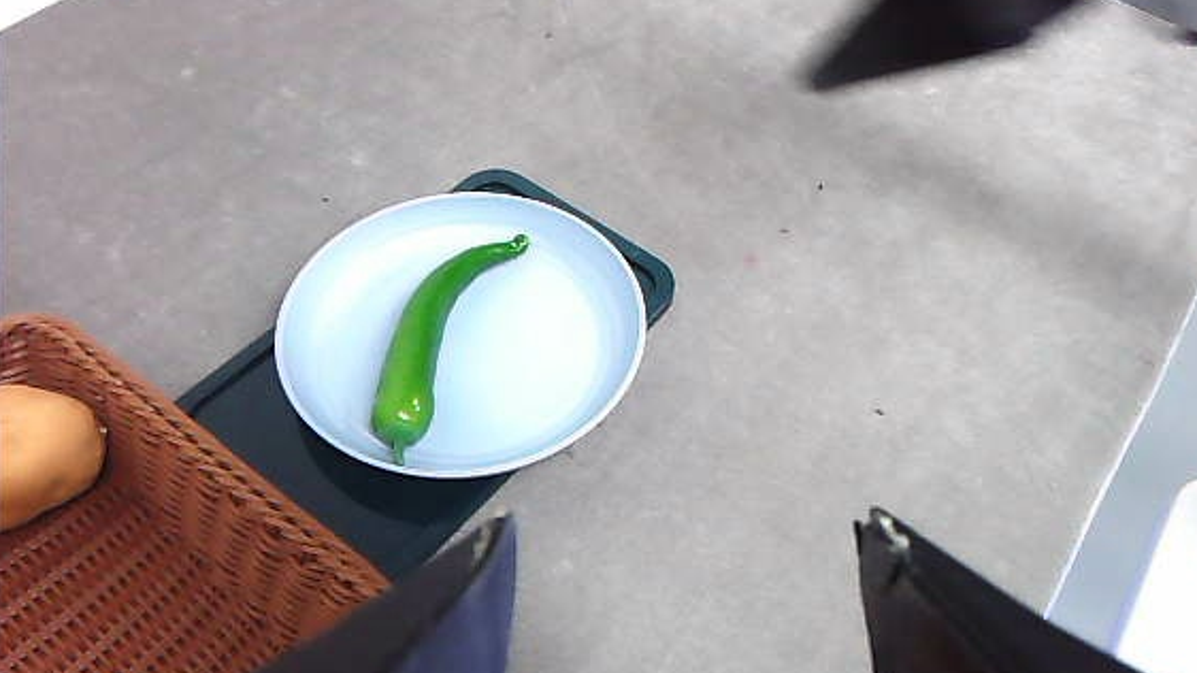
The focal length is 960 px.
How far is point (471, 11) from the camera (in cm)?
74.9
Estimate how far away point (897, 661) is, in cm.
11.5
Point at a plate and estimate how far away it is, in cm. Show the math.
Position in the image: (544, 335)
Edges: (275, 335), (644, 335)
Span in pixels = 644 - 275 = 369 px
True span: about 19.9 cm
Depth = focal length * true span / span in pixels = 960 * 19.9 / 369 = 51.8 cm
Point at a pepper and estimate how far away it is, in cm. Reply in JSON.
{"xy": [403, 409], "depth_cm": 49.4}
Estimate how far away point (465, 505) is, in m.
0.503
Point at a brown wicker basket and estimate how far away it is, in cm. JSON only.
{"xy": [171, 580], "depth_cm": 45.3}
